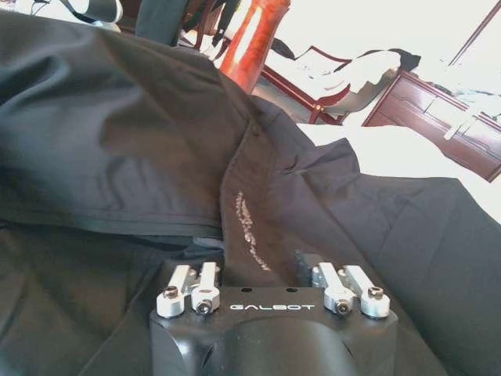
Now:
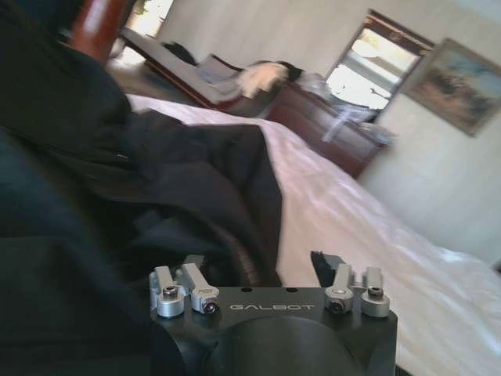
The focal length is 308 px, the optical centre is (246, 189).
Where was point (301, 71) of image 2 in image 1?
[420, 58]
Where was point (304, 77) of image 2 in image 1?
[423, 65]
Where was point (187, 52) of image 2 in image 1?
[286, 46]
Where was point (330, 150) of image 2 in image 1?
[456, 150]
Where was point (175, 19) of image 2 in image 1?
hidden
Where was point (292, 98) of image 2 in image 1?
[407, 90]
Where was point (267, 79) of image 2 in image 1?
[377, 70]
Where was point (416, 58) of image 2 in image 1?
out of view
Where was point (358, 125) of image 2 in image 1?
[495, 119]
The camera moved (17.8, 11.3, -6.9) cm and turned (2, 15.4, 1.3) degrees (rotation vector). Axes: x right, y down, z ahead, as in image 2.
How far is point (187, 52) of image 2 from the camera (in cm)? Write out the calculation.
In image 1: (286, 46)
Lens distortion: small
Corrected for the turn = (286, 46) rotated by (-2, -15.4, -1.3) degrees = (200, 59)
Shift in x = 200 − 187 = 13 px
Pixels from centre = 200 − 246 = -46 px
Depth = (focal length × move right − pixels from centre × move ahead) ÷ shift = (308 × 17.8 − (-46) × (-6.9)) ÷ 13 = (5482.4 − 317.4) ÷ 13 = 5165 ÷ 13 = 397.3 cm
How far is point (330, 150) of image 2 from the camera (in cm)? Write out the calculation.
In image 1: (456, 150)
Lens distortion: small
Corrected for the turn = (456, 150) rotated by (-2, -15.4, -1.3) degrees = (350, 162)
Shift in x = 350 − 330 = 20 px
Pixels from centre = 350 − 246 = 104 px
Depth = (focal length × move right − pixels from centre × move ahead) ÷ shift = (308 × 17.8 − 104 × (-6.9)) ÷ 20 = (5482.4 − (-717.6)) ÷ 20 = 6200 ÷ 20 = 310.0 cm
